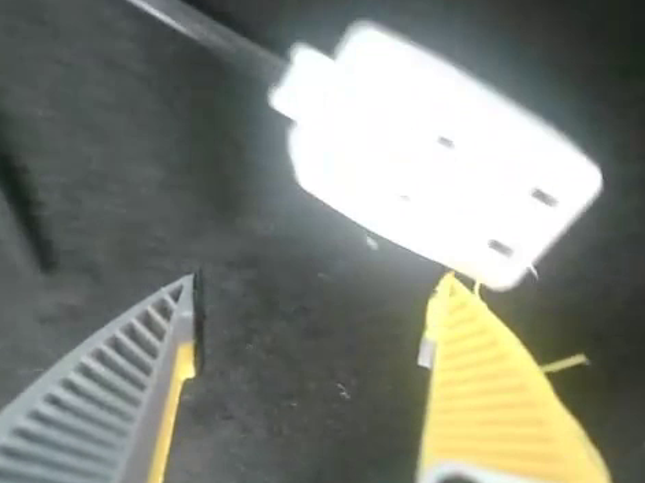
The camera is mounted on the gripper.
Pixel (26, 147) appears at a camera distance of 11.8 cm.
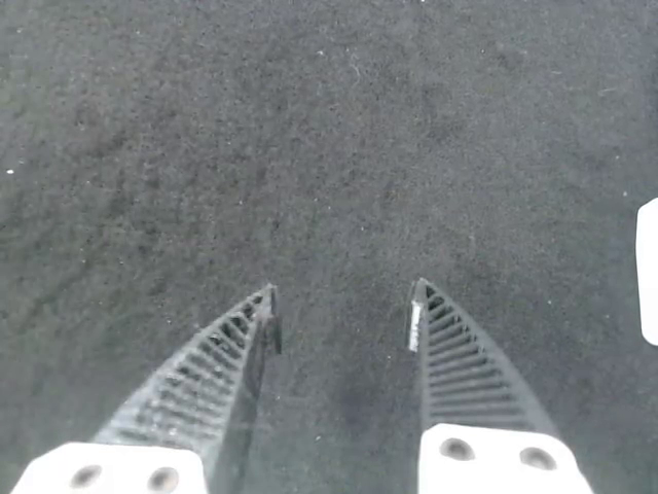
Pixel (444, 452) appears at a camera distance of 7.7 cm.
